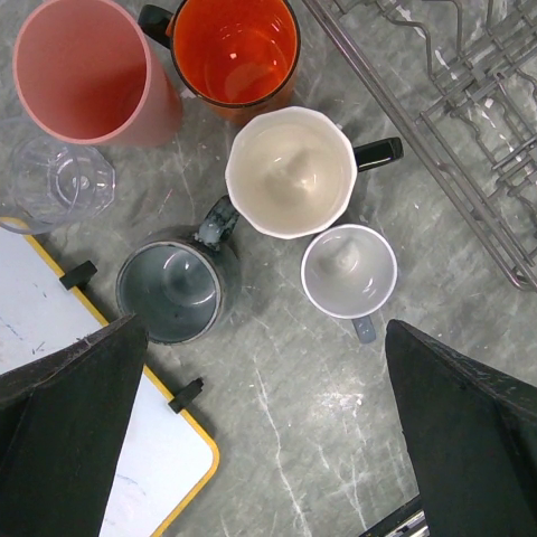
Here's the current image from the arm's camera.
From the gripper's fingertips, which is farther away: the orange mug at pixel column 236, row 49 or the light grey mug at pixel column 350, row 269? orange mug
Down or up in the picture: which way must the orange mug at pixel column 236, row 49 go to end up at the dark grey mug at pixel column 178, row 282? down
Which horizontal direction does the pink tumbler take toward the dark grey mug at pixel column 178, row 282 in this image, right or left? right
Considering only the image's vertical axis, to reach the pink tumbler, which way does the light grey mug at pixel column 350, row 269 need to move? up
If the camera-carrying gripper advances 0.53 m, do the fingertips travel past the point even with the pink tumbler? True or false? true
